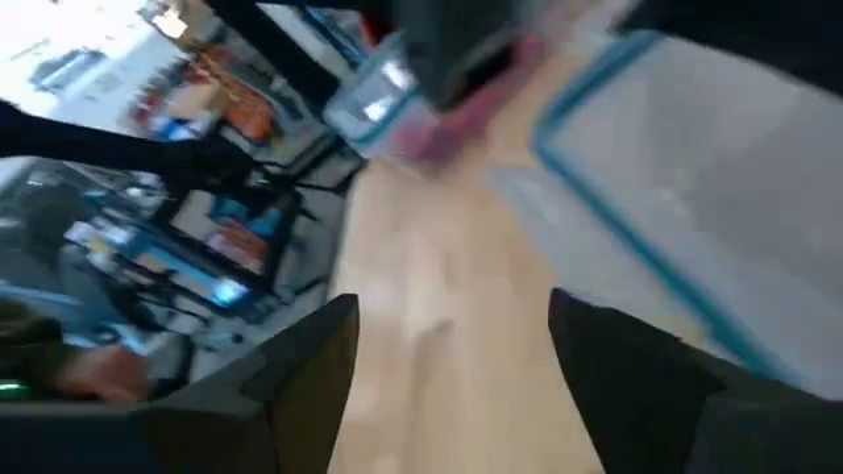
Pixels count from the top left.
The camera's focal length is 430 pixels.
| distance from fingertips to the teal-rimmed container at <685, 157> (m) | 0.184 |
